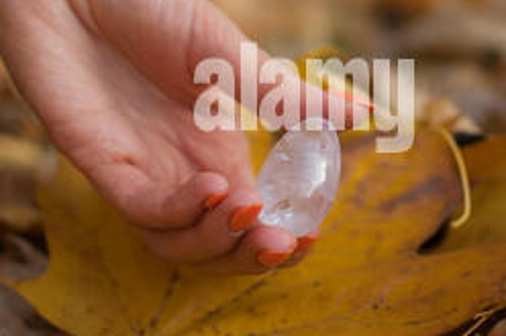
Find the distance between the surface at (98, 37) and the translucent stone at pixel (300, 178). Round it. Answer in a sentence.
The straight-line distance between the surface at (98, 37) and the translucent stone at pixel (300, 178) is 13 centimetres.

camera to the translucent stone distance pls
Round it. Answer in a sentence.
Seen from the camera, the translucent stone lies at a depth of 59 centimetres.

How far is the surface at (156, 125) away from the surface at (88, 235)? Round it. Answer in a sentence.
Between the surface at (156, 125) and the surface at (88, 235), the distance is 6 centimetres.

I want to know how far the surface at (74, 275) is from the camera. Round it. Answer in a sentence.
From the lens, the surface at (74, 275) is about 59 centimetres away.

